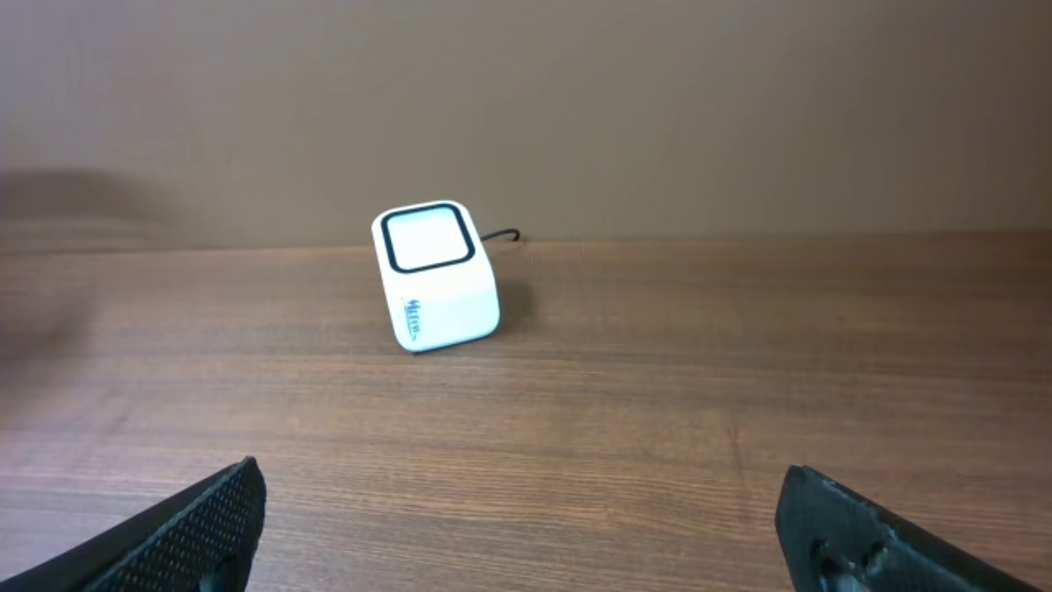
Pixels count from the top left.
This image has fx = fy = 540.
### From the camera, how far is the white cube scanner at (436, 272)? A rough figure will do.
432mm

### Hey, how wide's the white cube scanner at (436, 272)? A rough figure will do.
87mm

